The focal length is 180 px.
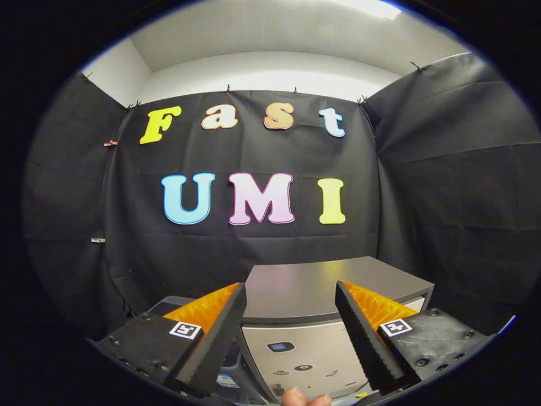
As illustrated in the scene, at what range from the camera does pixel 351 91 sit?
114.7 centimetres

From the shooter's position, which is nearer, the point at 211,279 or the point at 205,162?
the point at 211,279

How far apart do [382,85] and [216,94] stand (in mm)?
1484

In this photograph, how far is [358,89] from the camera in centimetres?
114.8

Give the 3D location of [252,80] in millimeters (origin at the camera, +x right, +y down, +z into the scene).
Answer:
(-174, -1097, 1135)

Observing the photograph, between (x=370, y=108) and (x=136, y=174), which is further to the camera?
(x=370, y=108)

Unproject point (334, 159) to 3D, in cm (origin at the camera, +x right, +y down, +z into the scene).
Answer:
(39.1, -31.3, 107.5)

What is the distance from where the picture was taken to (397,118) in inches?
31.13

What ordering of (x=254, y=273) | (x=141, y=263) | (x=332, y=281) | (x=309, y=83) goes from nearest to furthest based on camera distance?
1. (x=332, y=281)
2. (x=254, y=273)
3. (x=141, y=263)
4. (x=309, y=83)

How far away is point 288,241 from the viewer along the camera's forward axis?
992 millimetres

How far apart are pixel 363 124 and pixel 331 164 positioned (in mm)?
465

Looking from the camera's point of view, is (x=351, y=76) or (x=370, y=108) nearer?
(x=370, y=108)

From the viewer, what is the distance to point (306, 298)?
0.300 metres

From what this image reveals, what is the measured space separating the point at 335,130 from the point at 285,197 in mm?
622

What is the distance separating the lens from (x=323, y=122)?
110.3 cm

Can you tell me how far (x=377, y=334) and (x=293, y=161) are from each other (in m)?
1.068

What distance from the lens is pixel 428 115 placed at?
0.552m

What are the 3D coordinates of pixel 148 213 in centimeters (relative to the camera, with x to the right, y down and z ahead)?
(-72.3, 6.0, 91.8)

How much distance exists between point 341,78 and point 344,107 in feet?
1.478

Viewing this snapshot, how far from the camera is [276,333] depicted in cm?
23.0

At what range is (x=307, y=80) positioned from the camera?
115.5 cm

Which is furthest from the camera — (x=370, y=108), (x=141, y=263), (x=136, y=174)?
(x=370, y=108)

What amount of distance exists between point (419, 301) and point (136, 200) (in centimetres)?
133.2
